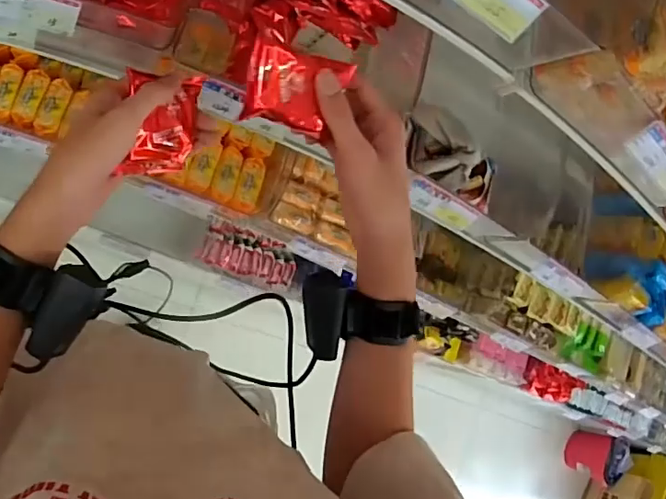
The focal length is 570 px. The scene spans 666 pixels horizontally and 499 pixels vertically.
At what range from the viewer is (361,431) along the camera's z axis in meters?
0.45

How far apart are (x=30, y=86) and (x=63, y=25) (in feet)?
1.10

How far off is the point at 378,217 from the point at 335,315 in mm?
90

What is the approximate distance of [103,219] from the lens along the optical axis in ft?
3.46

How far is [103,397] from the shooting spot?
1.210 ft

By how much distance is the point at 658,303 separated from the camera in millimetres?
876

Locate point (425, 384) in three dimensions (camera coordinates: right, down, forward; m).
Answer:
(0.289, 0.394, 1.664)

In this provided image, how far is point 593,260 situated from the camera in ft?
2.98

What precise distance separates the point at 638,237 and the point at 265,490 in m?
0.78

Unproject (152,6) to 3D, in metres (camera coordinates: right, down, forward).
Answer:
(-0.157, -0.238, 0.486)

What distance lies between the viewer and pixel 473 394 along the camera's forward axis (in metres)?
1.82

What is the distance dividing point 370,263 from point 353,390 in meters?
0.11

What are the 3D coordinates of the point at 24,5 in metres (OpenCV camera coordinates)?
(-0.253, -0.227, 0.412)

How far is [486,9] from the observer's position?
1.101 feet

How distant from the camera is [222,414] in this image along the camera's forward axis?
39.6 centimetres

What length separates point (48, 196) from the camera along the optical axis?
33.8 cm
